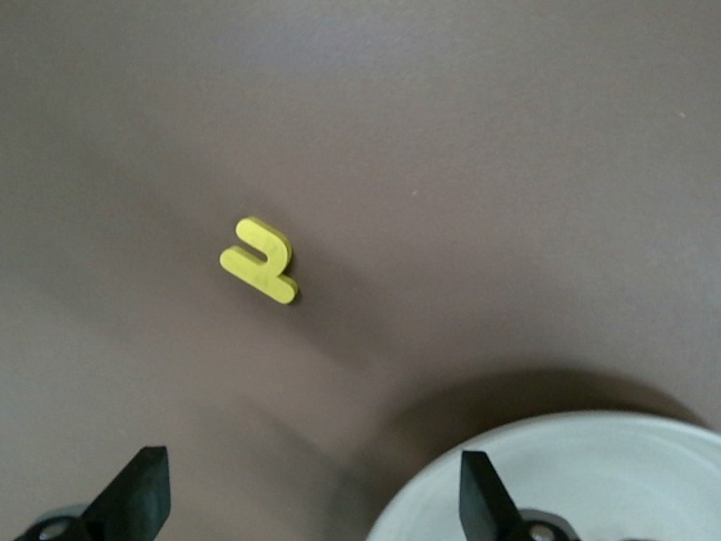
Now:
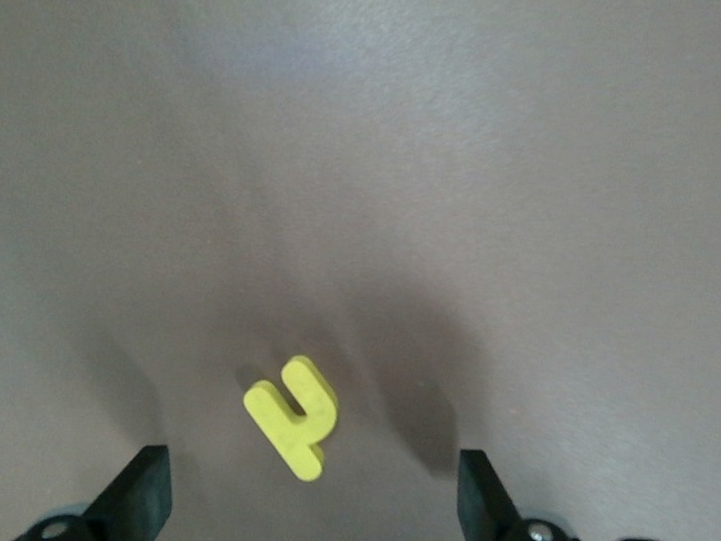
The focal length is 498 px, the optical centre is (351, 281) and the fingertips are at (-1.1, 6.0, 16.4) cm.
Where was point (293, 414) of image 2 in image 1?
[259, 260]
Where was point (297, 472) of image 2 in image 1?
[278, 298]
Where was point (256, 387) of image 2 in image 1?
[227, 251]
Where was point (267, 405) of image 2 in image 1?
[238, 260]
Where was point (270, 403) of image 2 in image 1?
[240, 258]
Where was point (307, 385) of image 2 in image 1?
[257, 233]
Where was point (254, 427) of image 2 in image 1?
[234, 279]
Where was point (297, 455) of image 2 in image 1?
[273, 287]
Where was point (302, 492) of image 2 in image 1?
[287, 316]
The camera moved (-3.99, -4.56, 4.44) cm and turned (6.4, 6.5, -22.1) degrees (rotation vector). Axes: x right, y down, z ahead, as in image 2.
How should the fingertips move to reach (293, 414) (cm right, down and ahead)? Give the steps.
In image 1: (259, 260)
Lens distortion: small
Without the rotation = (259, 260) rotated by (-6.4, -6.5, 22.1) degrees = (205, 270)
Shift in y = 270 − 414 = -144 px
Pixels from centre = 270 − 281 = -11 px
Depth = (focal length × move down − pixels from centre × move ahead) ÷ shift = (498 × (-4.56) − (-11) × 4.44) ÷ (-144) = (-2270.88 − (-48.84)) ÷ (-144) = -2222.04 ÷ (-144) = 15.4 cm
Right of the camera = (x − centre x) × depth ÷ focal length = (293 − 351) × 15.4 ÷ 498 = -1.8 cm
Down from the camera = (y − centre y) × depth ÷ focal length = (414 − 281) × 15.4 ÷ 498 = 4.1 cm
Offset = (right, down, depth) − fingertips = (-1.8, 4.1, 15.4) − (-1.1, 6.0, 16.4) = (-0.7, -1.9, -1.0) cm
Between the fingers? no
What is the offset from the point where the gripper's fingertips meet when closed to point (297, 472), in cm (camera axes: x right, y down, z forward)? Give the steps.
In image 1: (278, 298)
Lens distortion: small
Without the rotation = (278, 298) rotated by (-6.4, -6.5, 22.1) degrees = (208, 313)
Shift in y = 313 − 472 = -159 px
Pixels from centre = 313 − 281 = 32 px
Depth = (focal length × move down − pixels from centre × move ahead) ÷ shift = (498 × (-4.56) − 32 × 4.44) ÷ (-159) = (-2270.88 − 142.08) ÷ (-159) = -2412.96 ÷ (-159) = 15.2 cm
Right of the camera = (x − centre x) × depth ÷ focal length = (297 − 351) × 15.2 ÷ 498 = -1.6 cm
Down from the camera = (y − centre y) × depth ÷ focal length = (472 − 281) × 15.2 ÷ 498 = 5.8 cm
Offset = (right, down, depth) − fingertips = (-1.6, 5.8, 15.2) − (-1.1, 6.0, 16.4) = (-0.5, -0.2, -1.2) cm
Between the fingers? yes
